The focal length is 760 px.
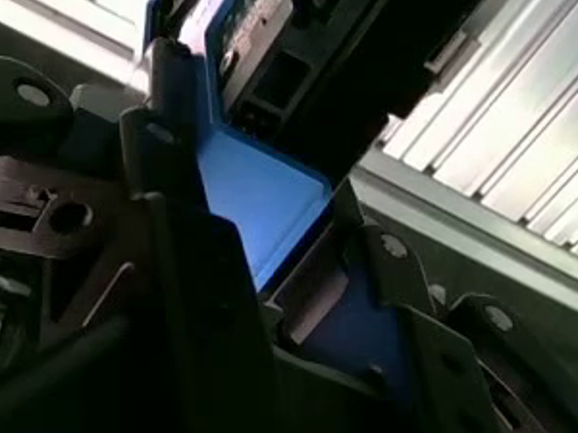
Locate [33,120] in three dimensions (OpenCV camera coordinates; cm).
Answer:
(-3.5, -1.3, 10.1)

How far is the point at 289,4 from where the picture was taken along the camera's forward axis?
12.7cm

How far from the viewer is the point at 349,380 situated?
100 mm

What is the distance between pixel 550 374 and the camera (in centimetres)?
12.2

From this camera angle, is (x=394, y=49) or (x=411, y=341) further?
(x=394, y=49)

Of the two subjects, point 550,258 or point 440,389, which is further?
point 550,258

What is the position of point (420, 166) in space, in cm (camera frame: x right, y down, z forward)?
(8.2, -3.2, 49.9)

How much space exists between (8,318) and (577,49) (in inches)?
43.87

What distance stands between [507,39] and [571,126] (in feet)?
0.25

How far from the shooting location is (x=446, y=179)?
1.664 feet

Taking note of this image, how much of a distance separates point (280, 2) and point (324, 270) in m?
0.05

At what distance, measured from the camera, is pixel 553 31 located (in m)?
0.46

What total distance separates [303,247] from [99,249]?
43 mm

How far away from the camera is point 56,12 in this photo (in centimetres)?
41.8

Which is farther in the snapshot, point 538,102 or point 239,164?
point 538,102

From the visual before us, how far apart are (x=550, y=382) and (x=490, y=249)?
43.2 centimetres

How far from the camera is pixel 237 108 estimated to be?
13.3 cm

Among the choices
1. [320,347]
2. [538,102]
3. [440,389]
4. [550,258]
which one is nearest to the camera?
[440,389]

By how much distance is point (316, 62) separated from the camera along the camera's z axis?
0.421 ft

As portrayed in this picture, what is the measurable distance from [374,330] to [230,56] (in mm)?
62

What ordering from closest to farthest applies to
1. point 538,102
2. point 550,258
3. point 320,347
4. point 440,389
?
point 440,389
point 320,347
point 538,102
point 550,258

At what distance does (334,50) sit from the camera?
0.13 metres

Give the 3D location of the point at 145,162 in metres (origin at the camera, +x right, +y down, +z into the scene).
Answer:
(-0.020, -0.008, 0.106)
